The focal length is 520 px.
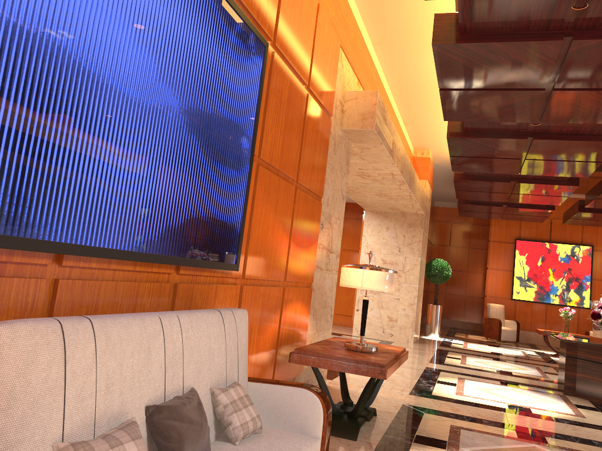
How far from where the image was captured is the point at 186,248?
8.38 feet

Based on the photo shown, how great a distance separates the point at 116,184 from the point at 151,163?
242 mm

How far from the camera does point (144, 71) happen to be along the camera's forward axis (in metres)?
2.15

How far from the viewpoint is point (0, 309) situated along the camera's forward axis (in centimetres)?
163

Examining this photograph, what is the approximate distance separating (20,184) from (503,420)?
4.89 meters

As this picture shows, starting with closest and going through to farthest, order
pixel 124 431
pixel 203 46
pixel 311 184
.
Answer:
pixel 124 431 → pixel 203 46 → pixel 311 184

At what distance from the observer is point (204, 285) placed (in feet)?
9.39

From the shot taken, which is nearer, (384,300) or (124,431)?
(124,431)

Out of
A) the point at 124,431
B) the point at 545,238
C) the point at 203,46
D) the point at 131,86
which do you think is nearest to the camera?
the point at 124,431

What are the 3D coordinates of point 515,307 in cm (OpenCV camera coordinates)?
(604, 290, 1468)

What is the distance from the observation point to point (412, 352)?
30.7ft

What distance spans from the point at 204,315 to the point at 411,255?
9.23m

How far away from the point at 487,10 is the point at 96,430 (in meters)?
3.95

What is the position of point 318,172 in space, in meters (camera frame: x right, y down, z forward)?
(0.16, -0.29, 4.74)

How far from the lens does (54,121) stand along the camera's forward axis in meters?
1.72

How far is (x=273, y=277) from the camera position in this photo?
384 centimetres

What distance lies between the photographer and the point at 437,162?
12552 millimetres

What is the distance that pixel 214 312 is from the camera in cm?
248

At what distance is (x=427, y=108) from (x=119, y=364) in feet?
26.0

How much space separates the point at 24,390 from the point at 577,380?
23.5 ft

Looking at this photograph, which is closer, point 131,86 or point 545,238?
point 131,86

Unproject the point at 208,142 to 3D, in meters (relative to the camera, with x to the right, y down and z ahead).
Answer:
(-0.48, -0.32, 2.69)

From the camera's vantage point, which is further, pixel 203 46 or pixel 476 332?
pixel 476 332
